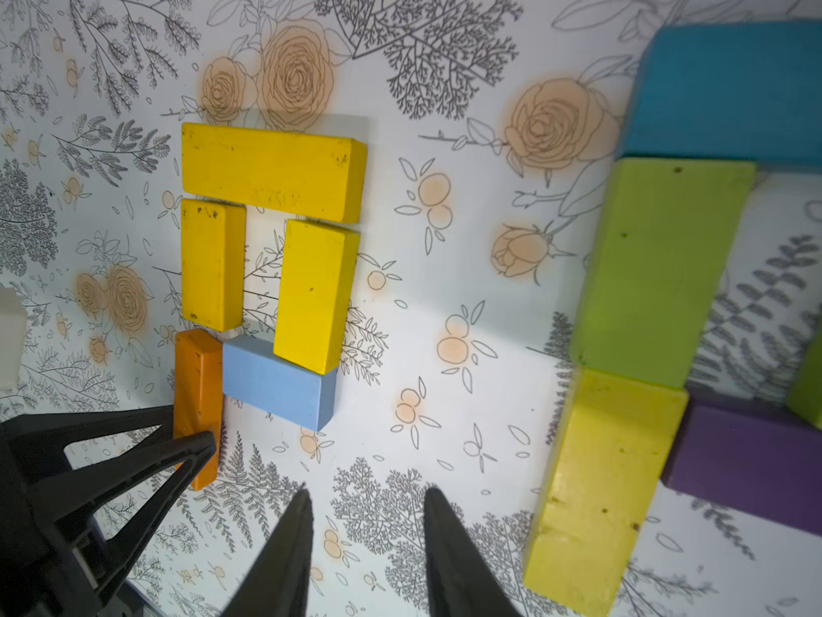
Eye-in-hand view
in-plane offset from the tool axis to the crosswise yellow block at [269, 170] (millimeters; use signs: + is right and up) = -41, +72
shift to point the gripper at the lime green block at [660, 267] (millimeters; count right and up as positive) = +85, +54
closer_to_gripper the teal block at [740, 91] or the purple block at [761, 465] = purple block
fingertips to the yellow-green block at [601, 480] (millimeters) = 83
